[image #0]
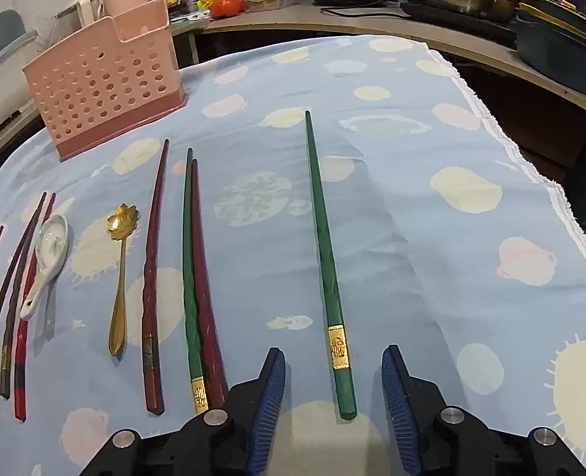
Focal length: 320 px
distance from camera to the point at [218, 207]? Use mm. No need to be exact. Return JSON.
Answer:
{"result_mm": 208}
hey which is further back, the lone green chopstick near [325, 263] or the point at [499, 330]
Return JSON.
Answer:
{"result": "lone green chopstick near [325, 263]"}
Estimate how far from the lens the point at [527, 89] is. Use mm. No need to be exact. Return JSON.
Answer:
{"result_mm": 450}
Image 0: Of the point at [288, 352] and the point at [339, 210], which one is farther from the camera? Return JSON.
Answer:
{"result": "point at [339, 210]"}
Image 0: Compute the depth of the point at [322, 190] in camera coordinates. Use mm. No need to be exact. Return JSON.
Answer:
{"result_mm": 197}
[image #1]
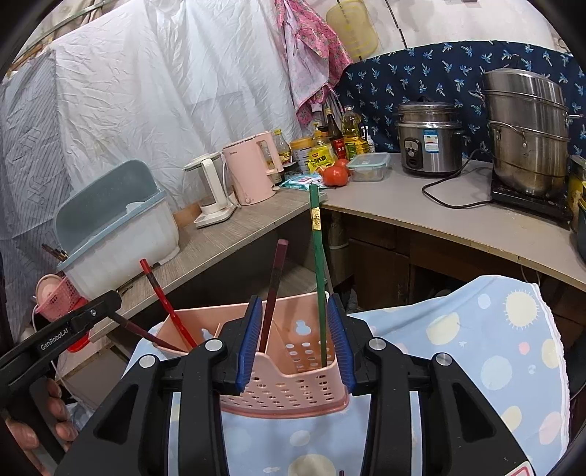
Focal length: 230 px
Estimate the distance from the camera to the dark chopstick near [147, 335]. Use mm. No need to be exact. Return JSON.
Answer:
{"result_mm": 179}
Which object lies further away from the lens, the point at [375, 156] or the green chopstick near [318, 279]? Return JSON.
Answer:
{"result": "point at [375, 156]"}
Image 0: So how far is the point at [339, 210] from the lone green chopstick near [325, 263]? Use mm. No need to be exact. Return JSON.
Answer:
{"result_mm": 40}
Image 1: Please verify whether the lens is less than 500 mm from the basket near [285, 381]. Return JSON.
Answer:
{"result": true}
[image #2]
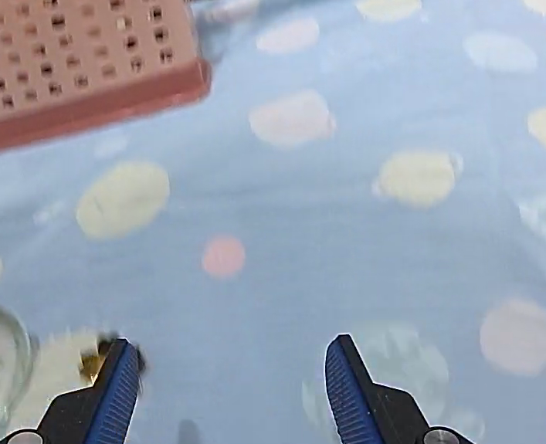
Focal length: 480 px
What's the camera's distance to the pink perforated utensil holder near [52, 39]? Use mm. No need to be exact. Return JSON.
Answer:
{"result_mm": 256}
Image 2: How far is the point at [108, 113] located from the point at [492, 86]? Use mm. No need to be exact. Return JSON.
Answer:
{"result_mm": 238}
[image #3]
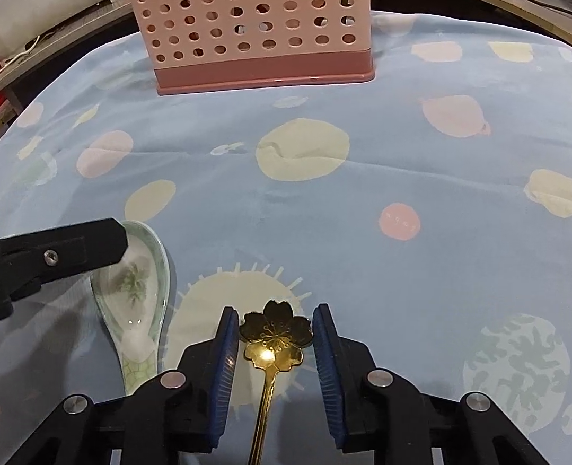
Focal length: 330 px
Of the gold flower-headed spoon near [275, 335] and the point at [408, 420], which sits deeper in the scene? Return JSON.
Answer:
{"result": "gold flower-headed spoon near [275, 335]"}
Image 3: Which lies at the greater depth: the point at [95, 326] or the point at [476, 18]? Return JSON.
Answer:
{"result": "point at [476, 18]"}
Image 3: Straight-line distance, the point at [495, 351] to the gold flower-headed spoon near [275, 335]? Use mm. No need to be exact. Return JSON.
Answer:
{"result_mm": 90}
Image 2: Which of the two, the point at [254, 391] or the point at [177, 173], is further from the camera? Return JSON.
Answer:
{"result": "point at [177, 173]"}
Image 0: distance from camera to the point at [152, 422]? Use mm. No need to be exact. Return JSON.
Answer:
{"result_mm": 121}
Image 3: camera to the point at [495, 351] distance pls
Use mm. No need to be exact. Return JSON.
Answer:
{"result_mm": 105}
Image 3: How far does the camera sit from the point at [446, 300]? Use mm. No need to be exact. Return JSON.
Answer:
{"result_mm": 122}
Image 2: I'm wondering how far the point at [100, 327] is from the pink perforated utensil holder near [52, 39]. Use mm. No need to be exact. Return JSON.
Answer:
{"result_mm": 180}
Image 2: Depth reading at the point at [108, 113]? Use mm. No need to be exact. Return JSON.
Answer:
{"result_mm": 294}
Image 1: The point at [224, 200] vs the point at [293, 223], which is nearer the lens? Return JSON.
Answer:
{"result": "point at [224, 200]"}
